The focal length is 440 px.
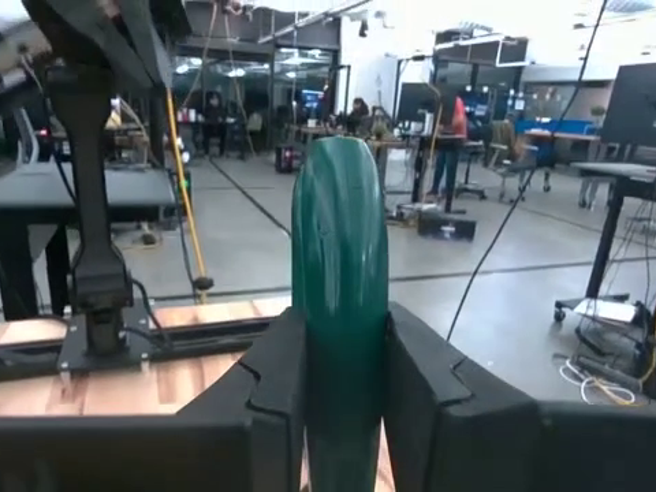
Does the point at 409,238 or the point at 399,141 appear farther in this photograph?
the point at 399,141

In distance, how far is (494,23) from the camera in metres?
5.693

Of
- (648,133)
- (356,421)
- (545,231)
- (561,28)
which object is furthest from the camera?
(561,28)

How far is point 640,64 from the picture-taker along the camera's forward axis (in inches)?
95.63

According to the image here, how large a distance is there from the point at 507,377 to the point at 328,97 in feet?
15.584

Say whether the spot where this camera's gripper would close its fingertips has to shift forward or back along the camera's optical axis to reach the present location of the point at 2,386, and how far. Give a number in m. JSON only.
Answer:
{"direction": "forward", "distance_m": 0.451}

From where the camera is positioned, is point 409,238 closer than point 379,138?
Yes

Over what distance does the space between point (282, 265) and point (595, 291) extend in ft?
6.822

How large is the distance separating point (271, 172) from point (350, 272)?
6653 mm

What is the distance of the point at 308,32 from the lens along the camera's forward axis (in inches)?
241.33

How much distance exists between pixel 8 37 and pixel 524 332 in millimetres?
2873

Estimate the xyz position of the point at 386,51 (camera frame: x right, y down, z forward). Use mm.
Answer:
(762, -2603, 5974)

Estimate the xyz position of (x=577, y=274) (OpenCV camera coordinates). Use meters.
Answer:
(2.004, 0.226, 3.717)

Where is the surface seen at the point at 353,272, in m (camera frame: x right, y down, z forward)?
(0.005, 0.006, 0.094)

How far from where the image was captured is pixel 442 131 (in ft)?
14.779

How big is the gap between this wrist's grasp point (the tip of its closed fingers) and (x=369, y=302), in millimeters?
17

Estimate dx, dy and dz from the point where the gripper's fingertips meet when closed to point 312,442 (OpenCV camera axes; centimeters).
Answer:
(-0.5, 2.5, -1.0)

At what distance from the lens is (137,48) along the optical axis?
20.3 cm

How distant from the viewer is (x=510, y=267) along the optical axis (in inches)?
148.08

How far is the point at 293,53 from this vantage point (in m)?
6.172

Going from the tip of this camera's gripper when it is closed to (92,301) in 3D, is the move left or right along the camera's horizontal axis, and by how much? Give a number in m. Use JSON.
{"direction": "left", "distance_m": 0.326}

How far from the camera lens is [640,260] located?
3940mm

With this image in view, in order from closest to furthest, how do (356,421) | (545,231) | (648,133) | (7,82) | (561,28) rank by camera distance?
(356,421), (7,82), (648,133), (545,231), (561,28)

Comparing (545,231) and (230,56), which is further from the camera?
(230,56)

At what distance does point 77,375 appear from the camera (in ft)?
1.956

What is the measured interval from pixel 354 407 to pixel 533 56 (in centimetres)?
681.0

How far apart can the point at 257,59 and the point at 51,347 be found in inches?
248.96
